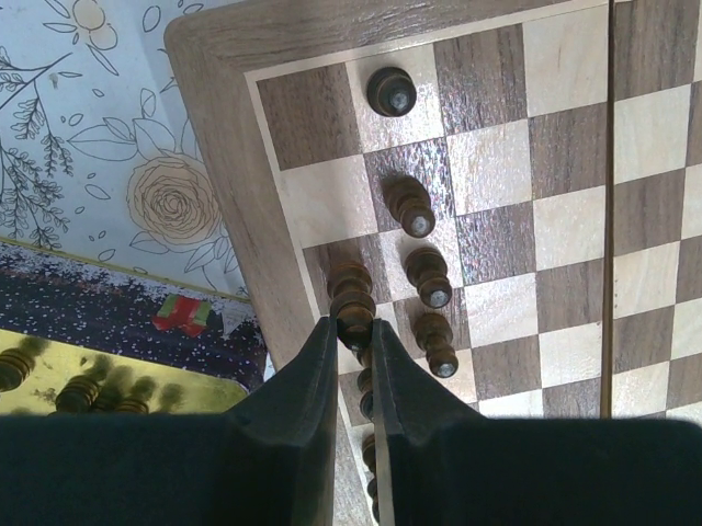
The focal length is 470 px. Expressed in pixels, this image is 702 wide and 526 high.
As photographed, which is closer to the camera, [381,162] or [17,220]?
[381,162]

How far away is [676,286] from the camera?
0.637ft

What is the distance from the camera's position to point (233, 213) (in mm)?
174

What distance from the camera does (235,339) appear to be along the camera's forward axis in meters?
0.19

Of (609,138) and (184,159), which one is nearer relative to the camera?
(609,138)

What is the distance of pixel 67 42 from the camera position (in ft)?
0.56

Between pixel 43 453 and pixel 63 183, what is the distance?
19.0cm

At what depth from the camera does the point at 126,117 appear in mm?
182

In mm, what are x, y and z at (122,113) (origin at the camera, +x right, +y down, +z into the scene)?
(-87, -57, 181)

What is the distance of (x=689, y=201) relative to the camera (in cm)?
17.8

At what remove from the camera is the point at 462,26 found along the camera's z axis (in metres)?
0.15

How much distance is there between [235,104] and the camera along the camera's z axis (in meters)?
0.16

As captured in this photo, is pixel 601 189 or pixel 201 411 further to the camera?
pixel 201 411

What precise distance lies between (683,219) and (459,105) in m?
0.10

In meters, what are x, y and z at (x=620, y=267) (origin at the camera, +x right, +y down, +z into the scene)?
(0.110, 0.002, 0.188)

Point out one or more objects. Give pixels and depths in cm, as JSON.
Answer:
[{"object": "dark chessman", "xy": [351, 298], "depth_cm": 15.3}]

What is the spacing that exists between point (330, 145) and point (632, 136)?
109 millimetres
